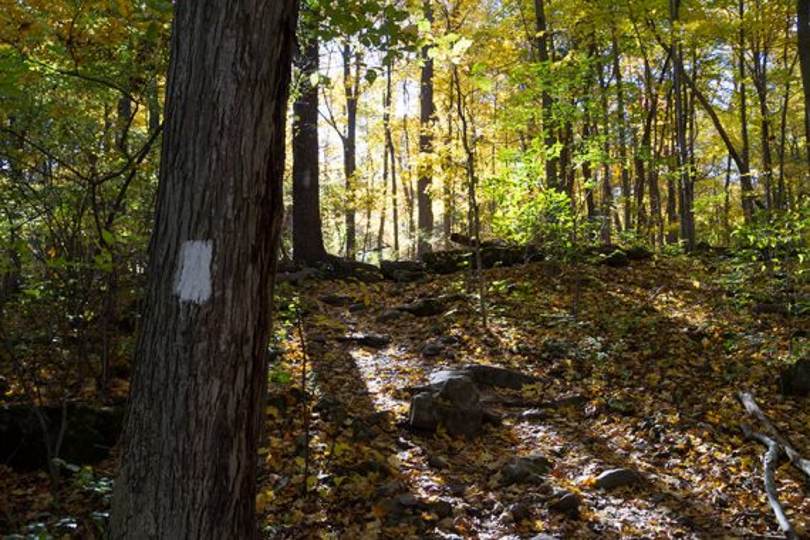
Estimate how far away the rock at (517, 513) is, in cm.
396.6
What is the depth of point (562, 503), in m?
4.070
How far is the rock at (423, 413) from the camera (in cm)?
515.6
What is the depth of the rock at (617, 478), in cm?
448.8
